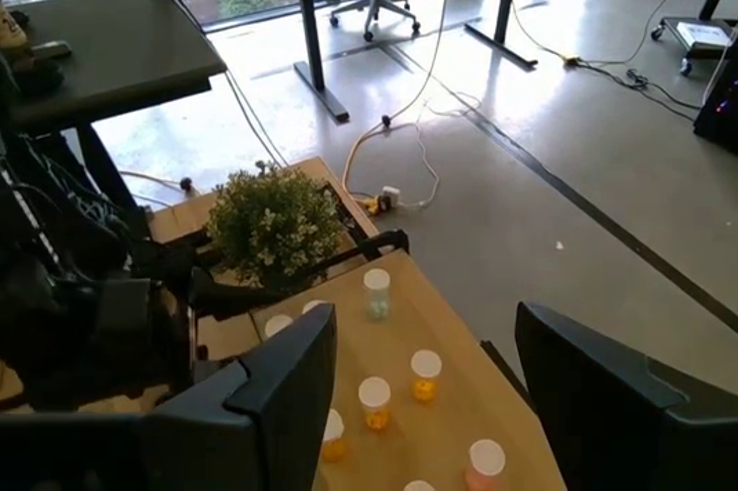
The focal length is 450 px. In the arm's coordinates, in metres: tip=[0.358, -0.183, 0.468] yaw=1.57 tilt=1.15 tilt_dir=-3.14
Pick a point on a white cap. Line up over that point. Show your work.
White cap: at (487, 454)
Where the gripper would land: below the image
Offset right in the image ≈ 0.059 m
Offset up in the image ≈ 0.065 m
Image right, in the arm's axes = (cos(yaw), sin(yaw)) = (cos(1.57), sin(1.57)) = (0.001, 1.000)
Image up, in the arm's axes = (-sin(yaw), cos(yaw)) = (-1.000, 0.001)
Move = offset right × image right + offset up × image up = 0.059 × (0.001, 1.000) + 0.065 × (-1.000, 0.001) = (-0.065, 0.059) m
Goal = tip + move = (0.358, -0.183) + (-0.065, 0.059) = (0.293, -0.124) m
Length of the move = √((-0.065)² + 0.059²) = 0.088 m
Lined up to begin with (within 0.02 m)? 0.088 ≥ 0.02, so no
